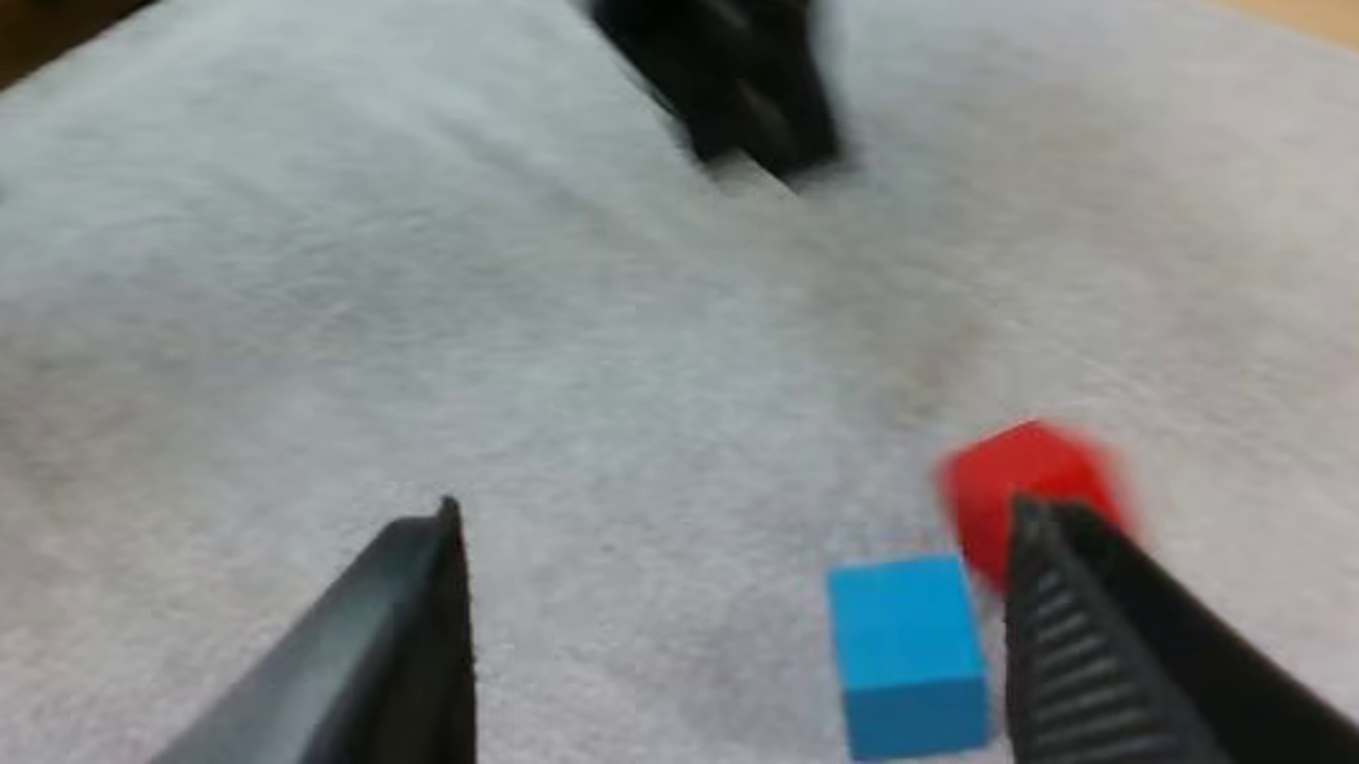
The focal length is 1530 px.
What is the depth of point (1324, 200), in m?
0.58
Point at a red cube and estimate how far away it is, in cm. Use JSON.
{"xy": [1035, 460], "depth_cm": 46.4}
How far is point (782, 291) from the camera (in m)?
0.58
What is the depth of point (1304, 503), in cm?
48.1
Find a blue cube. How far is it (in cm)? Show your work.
Position in the image: (913, 669)
Endpoints: (840, 668), (980, 648)
Apparent span = √((980 - 840)² + (668 - 648)²) = 141 px
Actual span ≈ 3.8 cm
Depth = focal length × actual span / apparent span = 1530 × 3.8 / 141 = 41.2 cm
